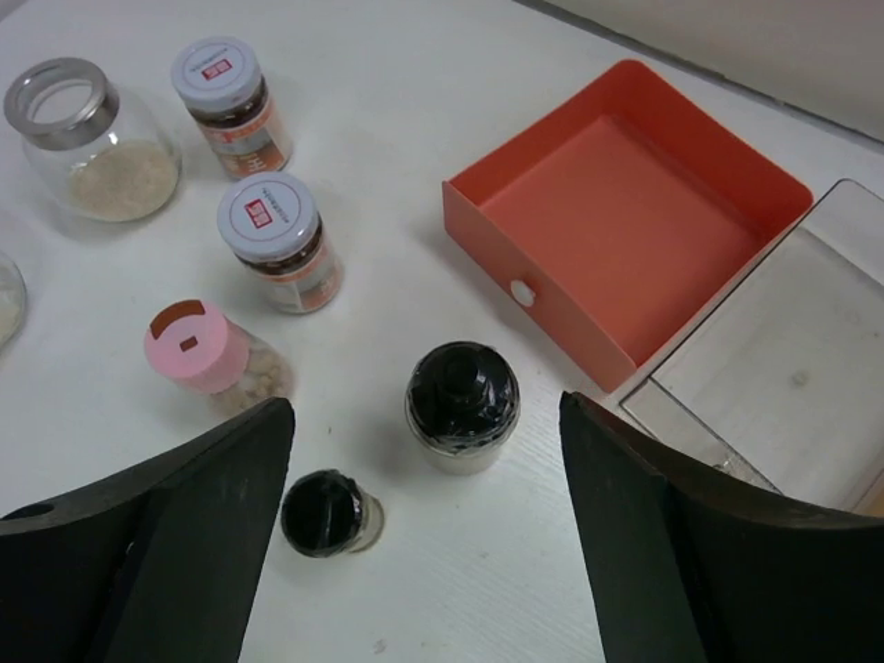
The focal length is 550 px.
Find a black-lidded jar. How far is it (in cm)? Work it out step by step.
Position in the image: (462, 397)
Edges: (406, 408), (520, 408)
Apparent size = 520 − 406 = 114 px
Physical size ≈ 5.9 cm
Depth = focal length × physical size ÷ apparent size = 550 × 5.9 ÷ 114 = 28.5 cm
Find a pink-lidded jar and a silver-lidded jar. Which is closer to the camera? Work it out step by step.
Pink-lidded jar: at (195, 346), depth ≈ 29.3 cm
Silver-lidded jar: at (97, 145), depth ≈ 37.2 cm
Comparison: 29.3 < 37.2
Closer to the camera: pink-lidded jar
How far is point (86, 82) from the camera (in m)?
0.370
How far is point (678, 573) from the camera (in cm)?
7.4
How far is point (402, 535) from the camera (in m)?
0.357
